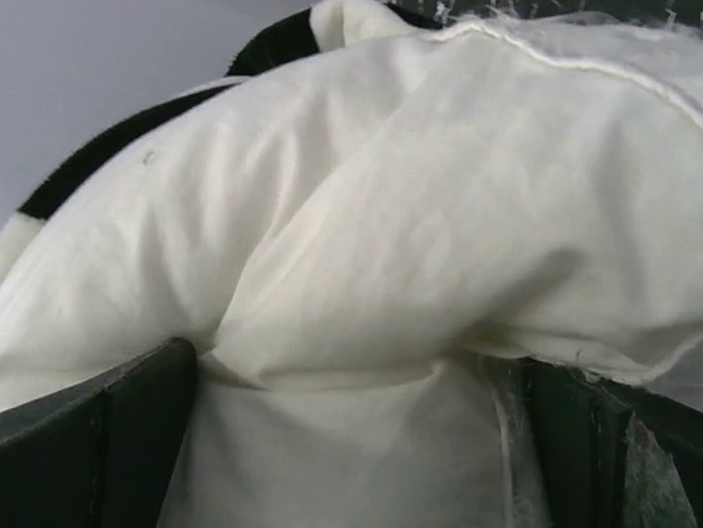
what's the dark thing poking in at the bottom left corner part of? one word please gripper
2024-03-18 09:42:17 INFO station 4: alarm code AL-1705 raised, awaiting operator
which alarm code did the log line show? the log shows alarm code AL-1705.
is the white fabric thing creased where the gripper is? yes, it's creased
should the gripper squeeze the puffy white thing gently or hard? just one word gently
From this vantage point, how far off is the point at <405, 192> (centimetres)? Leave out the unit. 12.1
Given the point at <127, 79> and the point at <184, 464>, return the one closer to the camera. point at <184, 464>
